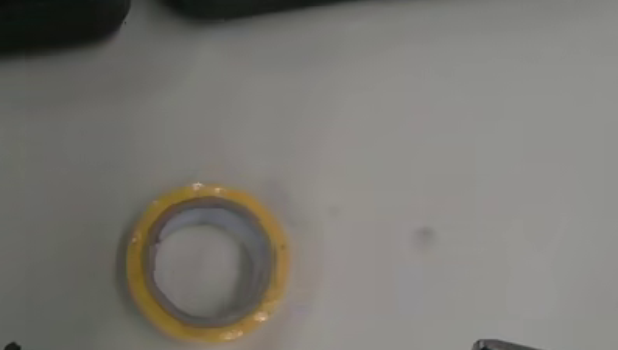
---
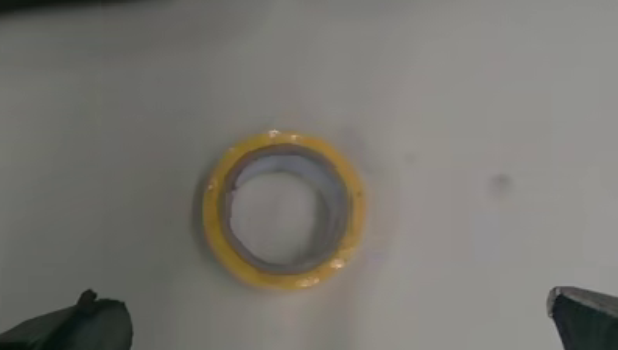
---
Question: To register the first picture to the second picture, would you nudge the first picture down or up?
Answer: up

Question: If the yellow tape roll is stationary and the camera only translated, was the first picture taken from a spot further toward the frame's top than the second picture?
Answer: yes

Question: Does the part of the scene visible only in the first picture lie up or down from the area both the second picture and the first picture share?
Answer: up

